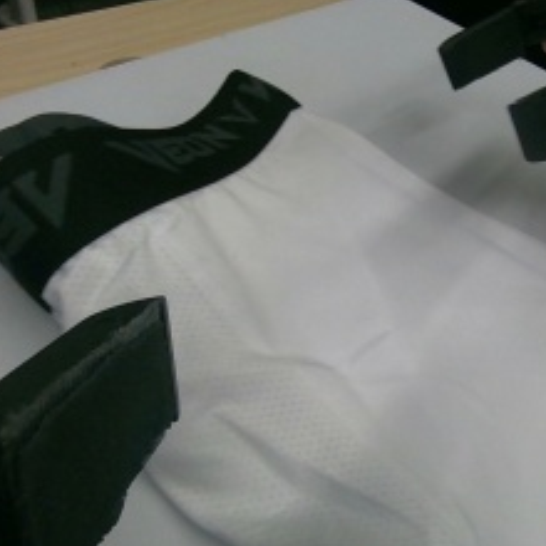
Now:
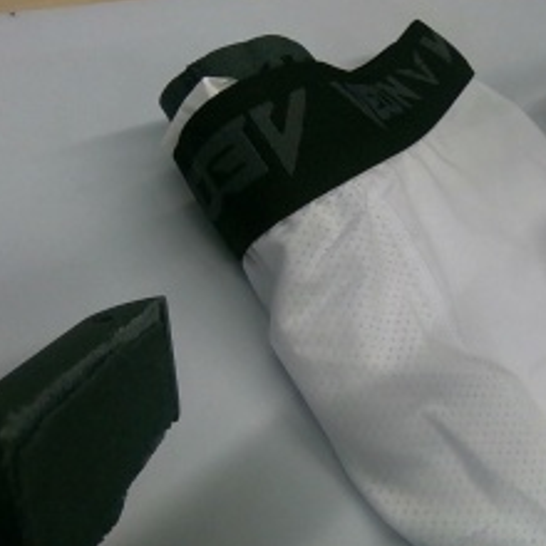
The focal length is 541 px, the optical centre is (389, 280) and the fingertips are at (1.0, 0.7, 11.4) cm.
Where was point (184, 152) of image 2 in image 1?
out of view
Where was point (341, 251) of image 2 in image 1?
[117, 286]
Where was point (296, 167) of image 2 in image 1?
[64, 221]
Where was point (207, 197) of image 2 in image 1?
[5, 264]
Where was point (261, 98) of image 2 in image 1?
[24, 168]
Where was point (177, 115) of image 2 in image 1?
out of view
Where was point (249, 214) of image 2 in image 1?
[31, 270]
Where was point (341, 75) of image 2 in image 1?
[132, 134]
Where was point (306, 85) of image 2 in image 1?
[72, 150]
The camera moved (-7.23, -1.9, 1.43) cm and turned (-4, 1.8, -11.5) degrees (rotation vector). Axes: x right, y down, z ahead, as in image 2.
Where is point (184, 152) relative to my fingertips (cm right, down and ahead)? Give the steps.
In image 1: out of view, so can't triangulate
Depth by eye ≈ 14.7 cm
Right of the camera = (x - centre x) × depth / focal length = (184 - 389) × 14.7 / 541 = -5.6 cm
Down from the camera = (y - centre y) × depth / focal length = (152 - 280) × 14.7 / 541 = -3.5 cm
Offset = (right, down, depth) - fingertips = (-5.6, -3.5, 14.7) - (1.0, 0.7, 11.4) = (-6.6, -4.2, 3.3) cm
Between the fingers? no
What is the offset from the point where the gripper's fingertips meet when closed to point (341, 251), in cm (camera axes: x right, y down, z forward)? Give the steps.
In image 1: (117, 286)
Lens distortion: small
Corrected for the turn = (117, 286) rotated by (4, -1.8, 11.5) degrees = (102, 191)
Disparity in x = 102 - 341 = -239 px
Pixels from centre = 102 - 389 = -287 px
Depth = (focal length × move right - pixels from centre × move ahead) / disparity = (541 × (-7.23) - (-287) × 1.43) / (-239) = (-3911.43 - (-410.41)) / (-239) = -3501.02 / (-239) = 14.6 cm
Right of the camera = (x - centre x) × depth / focal length = (341 - 389) × 14.6 / 541 = -1.3 cm
Down from the camera = (y - centre y) × depth / focal length = (251 - 280) × 14.6 / 541 = -0.8 cm
Offset = (right, down, depth) - fingertips = (-1.3, -0.8, 14.6) - (1.0, 0.7, 11.4) = (-2.3, -1.5, 3.2) cm
Between the fingers? no
